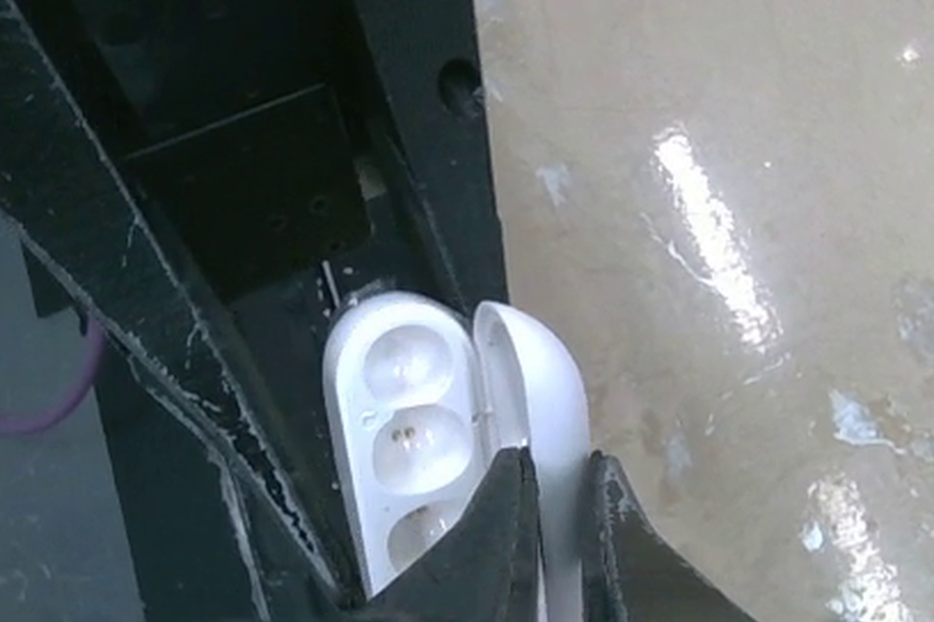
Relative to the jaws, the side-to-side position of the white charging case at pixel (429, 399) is 22 millimetres left.
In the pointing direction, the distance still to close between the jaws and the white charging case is 8 millimetres.
